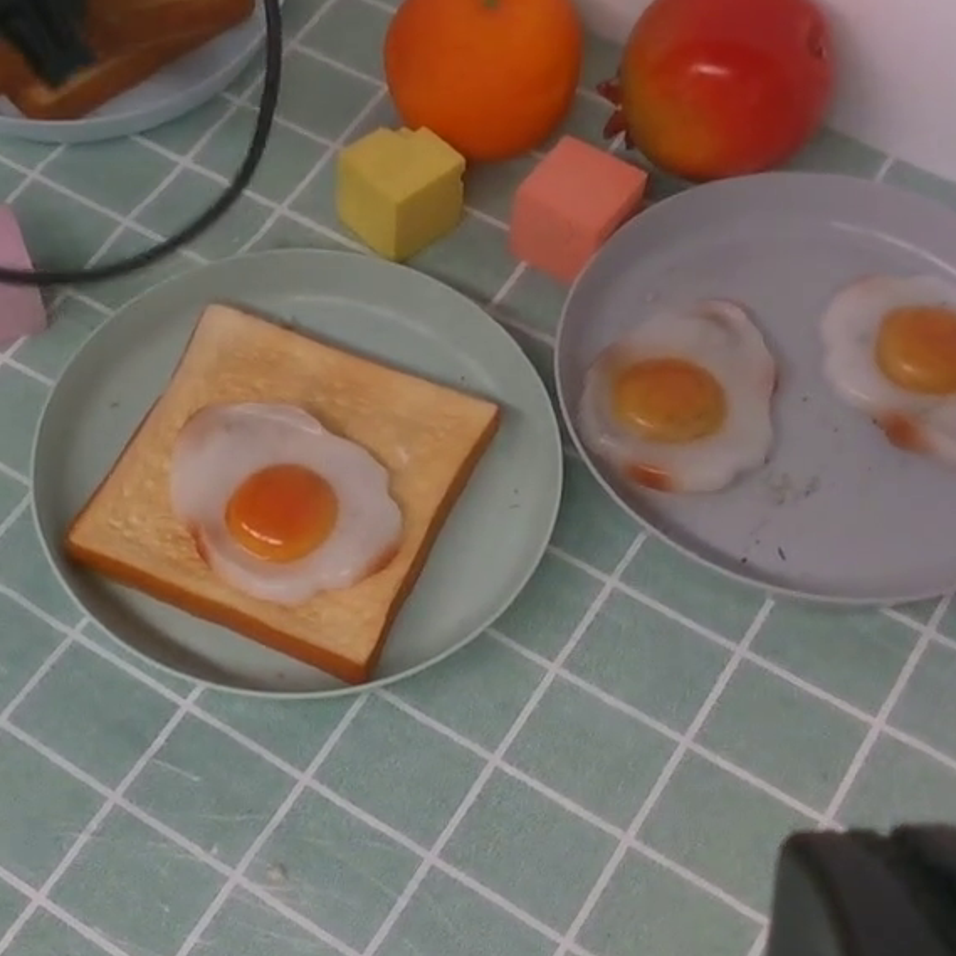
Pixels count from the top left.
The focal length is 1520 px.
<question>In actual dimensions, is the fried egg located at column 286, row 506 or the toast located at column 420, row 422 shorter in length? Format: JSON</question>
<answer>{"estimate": "fried egg"}</answer>
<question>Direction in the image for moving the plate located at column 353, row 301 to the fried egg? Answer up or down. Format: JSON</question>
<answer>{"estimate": "down"}</answer>
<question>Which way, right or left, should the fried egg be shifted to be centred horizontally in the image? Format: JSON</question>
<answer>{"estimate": "right"}</answer>
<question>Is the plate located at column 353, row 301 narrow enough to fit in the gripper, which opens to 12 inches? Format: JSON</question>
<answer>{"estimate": true}</answer>
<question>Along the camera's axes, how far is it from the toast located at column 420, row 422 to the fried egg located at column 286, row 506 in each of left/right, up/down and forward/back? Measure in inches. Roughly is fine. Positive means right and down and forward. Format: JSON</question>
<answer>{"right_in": -2, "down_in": 1, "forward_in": -1}</answer>
